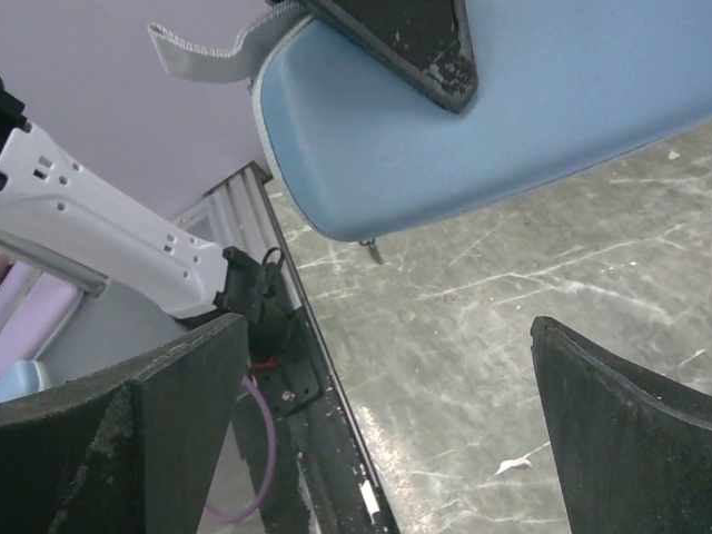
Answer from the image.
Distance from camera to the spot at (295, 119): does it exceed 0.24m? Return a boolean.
False
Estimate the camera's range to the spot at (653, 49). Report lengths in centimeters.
The camera is 15.1cm from the spot at (653, 49).
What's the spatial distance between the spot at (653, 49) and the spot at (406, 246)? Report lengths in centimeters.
~42.9cm
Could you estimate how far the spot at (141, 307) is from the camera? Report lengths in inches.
Its depth is about 28.8in.
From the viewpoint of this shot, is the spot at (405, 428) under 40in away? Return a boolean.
True
